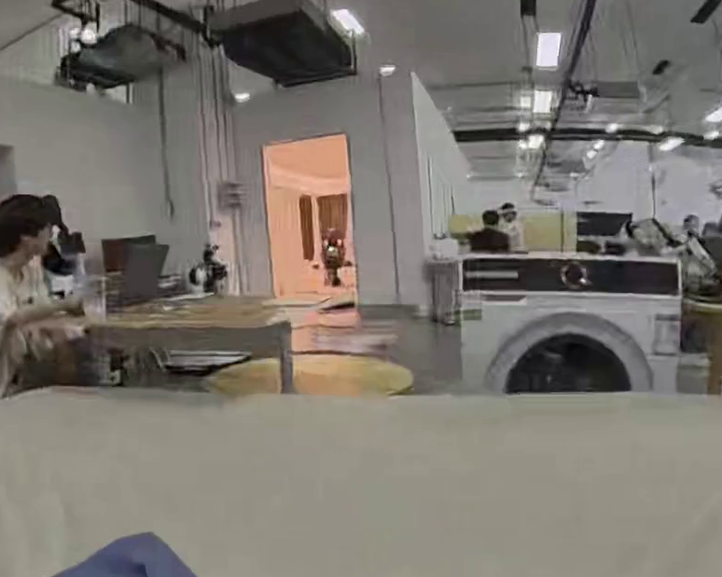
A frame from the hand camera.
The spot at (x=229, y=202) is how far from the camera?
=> About 6.53 meters.
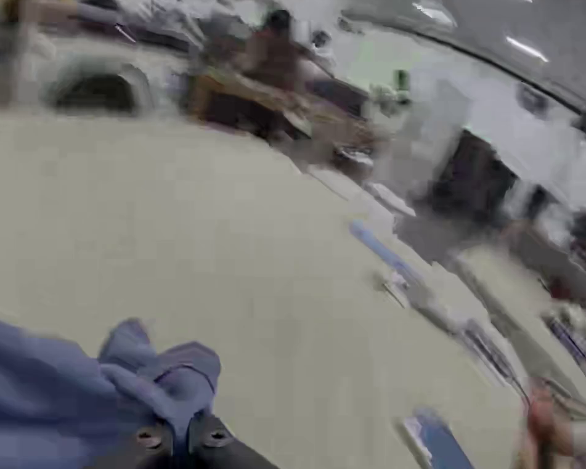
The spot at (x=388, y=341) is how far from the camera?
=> About 0.51 meters.
